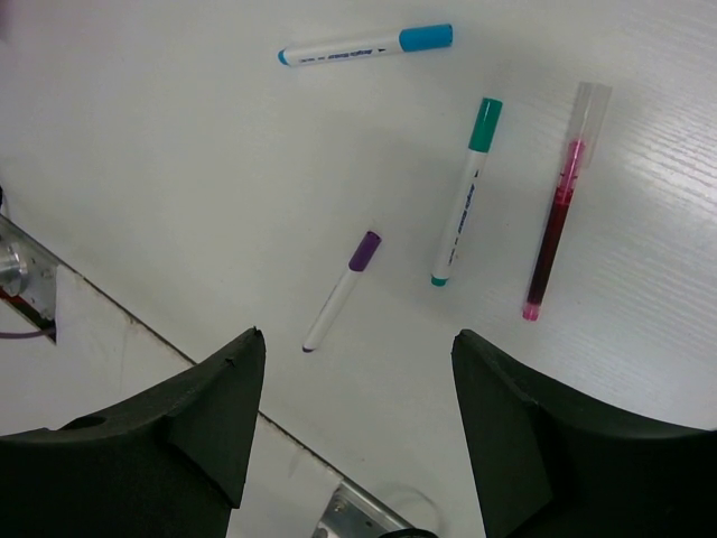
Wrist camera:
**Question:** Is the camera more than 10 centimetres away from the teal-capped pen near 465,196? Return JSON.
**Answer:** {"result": true}

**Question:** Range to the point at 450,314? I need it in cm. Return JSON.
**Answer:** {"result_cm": 31.1}

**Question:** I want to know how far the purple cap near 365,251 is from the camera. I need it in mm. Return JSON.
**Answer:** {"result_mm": 321}

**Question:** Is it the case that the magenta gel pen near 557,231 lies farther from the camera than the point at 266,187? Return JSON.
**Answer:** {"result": false}

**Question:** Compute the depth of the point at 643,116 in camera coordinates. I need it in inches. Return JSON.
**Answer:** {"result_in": 9.0}

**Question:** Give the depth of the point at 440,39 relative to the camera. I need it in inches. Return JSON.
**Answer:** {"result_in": 10.2}

